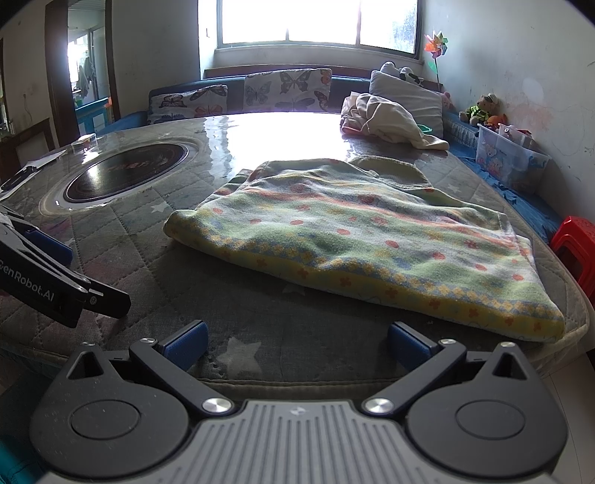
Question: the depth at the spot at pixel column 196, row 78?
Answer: Roughly 1.731 m.

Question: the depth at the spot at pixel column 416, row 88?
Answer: Roughly 1.623 m.

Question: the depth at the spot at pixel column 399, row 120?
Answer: Roughly 0.439 m.

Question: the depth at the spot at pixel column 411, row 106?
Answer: Roughly 1.635 m.

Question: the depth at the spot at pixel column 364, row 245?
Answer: Roughly 0.181 m.

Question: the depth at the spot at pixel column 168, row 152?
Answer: Roughly 0.432 m.

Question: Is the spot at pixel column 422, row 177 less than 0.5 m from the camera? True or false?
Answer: true

